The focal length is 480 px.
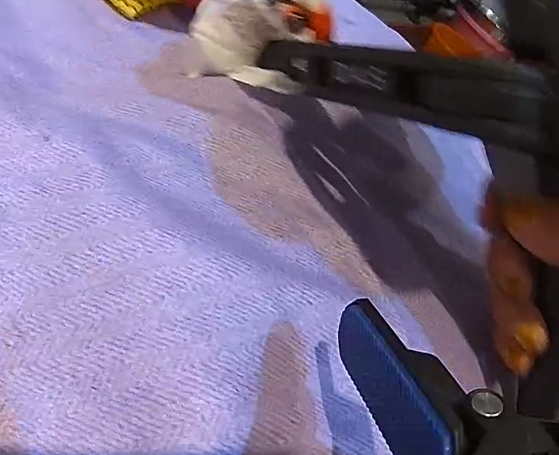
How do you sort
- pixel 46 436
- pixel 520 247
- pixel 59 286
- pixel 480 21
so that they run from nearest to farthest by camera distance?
pixel 46 436, pixel 59 286, pixel 520 247, pixel 480 21

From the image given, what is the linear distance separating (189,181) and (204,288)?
1.73 inches

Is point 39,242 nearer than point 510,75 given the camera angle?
No

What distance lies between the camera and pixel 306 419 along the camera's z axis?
13.8cm

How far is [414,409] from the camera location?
0.284 feet

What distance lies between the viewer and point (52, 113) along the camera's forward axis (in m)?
0.164

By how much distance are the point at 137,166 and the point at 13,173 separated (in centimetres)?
4.5

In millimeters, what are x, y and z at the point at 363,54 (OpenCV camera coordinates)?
(26, -48, 129)

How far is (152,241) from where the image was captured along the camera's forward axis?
0.487 ft

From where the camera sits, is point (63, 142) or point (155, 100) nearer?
point (63, 142)

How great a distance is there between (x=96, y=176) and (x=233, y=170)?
0.177 ft

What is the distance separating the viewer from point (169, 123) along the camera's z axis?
0.607ft

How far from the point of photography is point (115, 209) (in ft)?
0.490

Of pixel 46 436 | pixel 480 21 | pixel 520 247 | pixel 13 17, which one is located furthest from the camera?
pixel 480 21

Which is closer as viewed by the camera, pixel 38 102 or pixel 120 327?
pixel 120 327

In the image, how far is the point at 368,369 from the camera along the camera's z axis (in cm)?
10.9

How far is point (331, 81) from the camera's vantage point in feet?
0.480

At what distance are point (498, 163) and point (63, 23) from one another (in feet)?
0.675

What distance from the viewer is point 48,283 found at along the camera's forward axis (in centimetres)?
12.5

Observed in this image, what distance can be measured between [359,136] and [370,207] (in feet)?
0.139

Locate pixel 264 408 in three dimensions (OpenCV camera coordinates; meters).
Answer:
(-0.002, 0.053, 0.133)

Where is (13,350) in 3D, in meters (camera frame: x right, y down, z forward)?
(-0.069, 0.035, 0.110)

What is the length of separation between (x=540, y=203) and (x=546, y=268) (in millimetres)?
24
